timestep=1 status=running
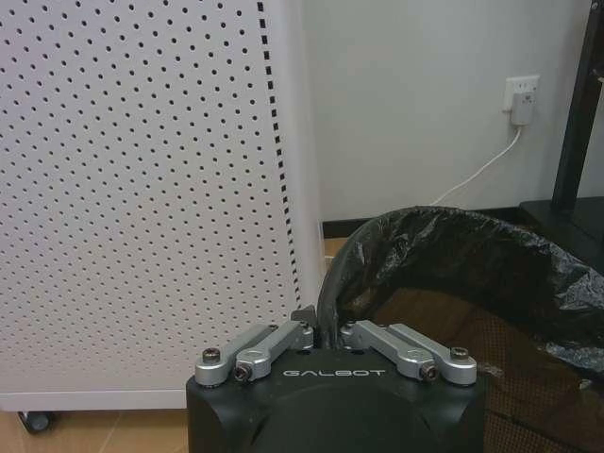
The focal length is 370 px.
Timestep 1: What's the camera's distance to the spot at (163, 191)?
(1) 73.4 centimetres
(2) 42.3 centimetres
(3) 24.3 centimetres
(2) 42.3 centimetres

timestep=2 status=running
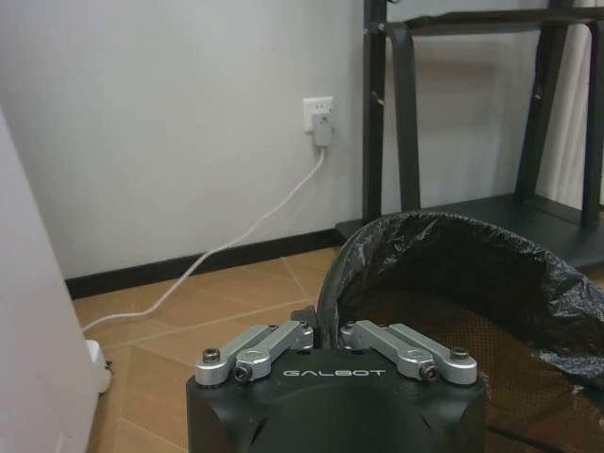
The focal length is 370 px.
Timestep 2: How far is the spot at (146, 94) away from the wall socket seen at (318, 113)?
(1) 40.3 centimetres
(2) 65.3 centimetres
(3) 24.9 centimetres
(1) 40.3 centimetres

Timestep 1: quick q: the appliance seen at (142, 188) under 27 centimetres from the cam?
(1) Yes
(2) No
(2) No

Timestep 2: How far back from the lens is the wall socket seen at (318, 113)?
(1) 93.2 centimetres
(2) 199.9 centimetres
(1) 93.2 centimetres

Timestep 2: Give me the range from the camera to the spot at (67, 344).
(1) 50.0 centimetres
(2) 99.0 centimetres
(1) 50.0 centimetres

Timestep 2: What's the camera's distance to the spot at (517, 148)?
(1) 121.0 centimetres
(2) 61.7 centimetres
(1) 121.0 centimetres

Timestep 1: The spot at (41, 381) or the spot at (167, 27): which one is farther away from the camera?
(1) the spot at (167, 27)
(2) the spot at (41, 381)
(2) the spot at (41, 381)

